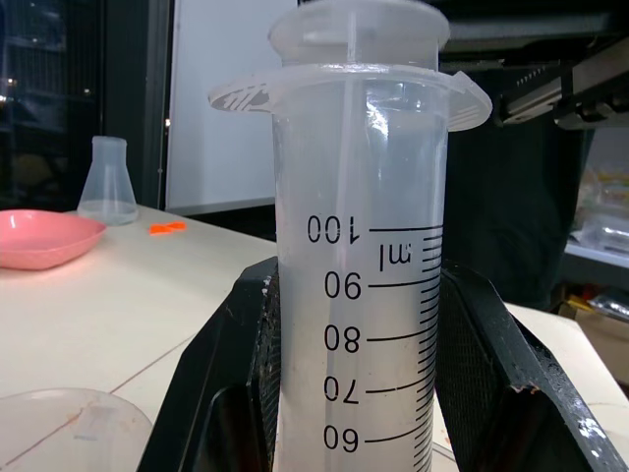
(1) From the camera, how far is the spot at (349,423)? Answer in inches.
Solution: That's 3.0 inches.
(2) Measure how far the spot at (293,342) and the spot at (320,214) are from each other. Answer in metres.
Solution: Close to 0.028 metres.
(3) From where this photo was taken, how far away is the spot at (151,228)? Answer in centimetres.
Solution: Approximately 66.4 centimetres.
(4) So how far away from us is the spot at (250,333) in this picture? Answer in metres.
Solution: Estimated at 0.067 metres.
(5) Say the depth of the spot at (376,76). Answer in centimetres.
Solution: Somewhere near 6.6 centimetres.
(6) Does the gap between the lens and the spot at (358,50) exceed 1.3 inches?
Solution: Yes
